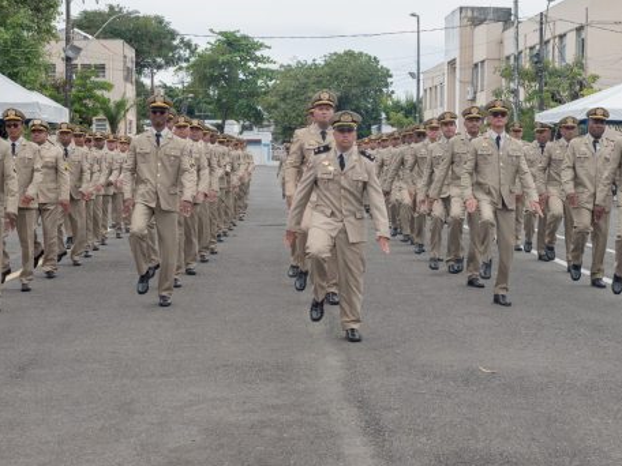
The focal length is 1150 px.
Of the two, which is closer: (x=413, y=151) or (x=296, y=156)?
(x=296, y=156)

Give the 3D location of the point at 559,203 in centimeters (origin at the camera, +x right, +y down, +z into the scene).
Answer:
(374, -44, 1729)

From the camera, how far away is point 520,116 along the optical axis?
5149 cm

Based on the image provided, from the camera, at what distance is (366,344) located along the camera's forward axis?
30.3 ft

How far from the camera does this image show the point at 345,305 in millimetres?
9467

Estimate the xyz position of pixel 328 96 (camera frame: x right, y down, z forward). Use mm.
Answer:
(167, -1339, 11240)

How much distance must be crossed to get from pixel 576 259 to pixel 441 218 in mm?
2199

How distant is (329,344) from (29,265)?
17.7 feet

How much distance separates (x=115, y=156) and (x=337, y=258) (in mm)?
11443

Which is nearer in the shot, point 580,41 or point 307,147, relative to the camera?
point 307,147

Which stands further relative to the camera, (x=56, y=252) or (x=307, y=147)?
(x=56, y=252)

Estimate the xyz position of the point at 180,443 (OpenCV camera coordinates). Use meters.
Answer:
(-0.68, 1.11, 6.08)

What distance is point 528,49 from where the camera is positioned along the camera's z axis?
65.1 m

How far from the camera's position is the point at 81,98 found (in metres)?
59.3

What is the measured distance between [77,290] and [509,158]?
5.13 m

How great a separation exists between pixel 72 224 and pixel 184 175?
493cm

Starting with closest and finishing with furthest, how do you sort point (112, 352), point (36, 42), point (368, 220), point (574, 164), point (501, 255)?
point (112, 352), point (501, 255), point (574, 164), point (368, 220), point (36, 42)

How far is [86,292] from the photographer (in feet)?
42.5

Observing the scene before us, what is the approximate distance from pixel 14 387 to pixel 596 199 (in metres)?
7.87

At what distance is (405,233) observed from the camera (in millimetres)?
20848

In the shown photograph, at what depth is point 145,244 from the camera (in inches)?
498

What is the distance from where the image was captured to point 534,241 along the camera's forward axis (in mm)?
20737

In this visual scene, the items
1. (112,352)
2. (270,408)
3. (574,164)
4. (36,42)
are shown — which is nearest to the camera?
(270,408)
